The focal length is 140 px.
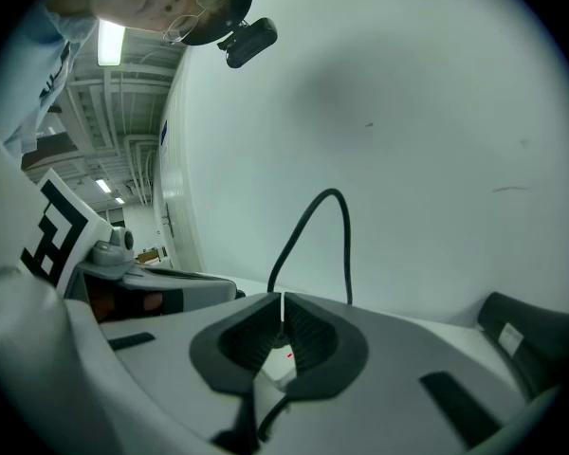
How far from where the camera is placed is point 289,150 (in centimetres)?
19.2

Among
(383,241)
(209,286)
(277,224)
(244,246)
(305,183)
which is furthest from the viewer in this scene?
(244,246)

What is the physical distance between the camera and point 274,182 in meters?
0.226

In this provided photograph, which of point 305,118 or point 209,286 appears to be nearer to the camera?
point 209,286

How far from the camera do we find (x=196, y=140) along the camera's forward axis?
1.331ft

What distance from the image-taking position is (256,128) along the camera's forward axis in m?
0.222

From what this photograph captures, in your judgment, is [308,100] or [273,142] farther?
[273,142]

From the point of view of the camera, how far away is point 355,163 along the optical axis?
14.2 centimetres

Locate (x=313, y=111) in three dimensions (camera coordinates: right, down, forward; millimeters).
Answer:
(38, -150, 153)

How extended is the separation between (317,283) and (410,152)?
0.695 feet

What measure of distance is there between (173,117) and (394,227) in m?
1.149

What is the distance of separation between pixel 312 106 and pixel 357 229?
168 mm

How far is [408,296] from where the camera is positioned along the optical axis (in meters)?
0.132

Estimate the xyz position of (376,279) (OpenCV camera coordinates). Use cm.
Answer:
(11.5, 6.5, 15.6)

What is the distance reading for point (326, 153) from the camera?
0.160 metres

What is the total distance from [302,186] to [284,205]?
0.044m

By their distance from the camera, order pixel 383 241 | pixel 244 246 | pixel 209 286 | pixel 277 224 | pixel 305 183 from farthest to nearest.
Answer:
pixel 244 246 > pixel 277 224 > pixel 305 183 > pixel 383 241 > pixel 209 286

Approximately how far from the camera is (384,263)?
147 millimetres

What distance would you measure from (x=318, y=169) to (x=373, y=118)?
8.7cm

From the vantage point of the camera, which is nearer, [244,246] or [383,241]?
[383,241]

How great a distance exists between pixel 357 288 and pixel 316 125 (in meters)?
0.222

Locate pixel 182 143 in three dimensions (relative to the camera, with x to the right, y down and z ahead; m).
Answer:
(-0.459, -0.375, 0.506)

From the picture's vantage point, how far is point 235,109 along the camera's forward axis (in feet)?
0.809
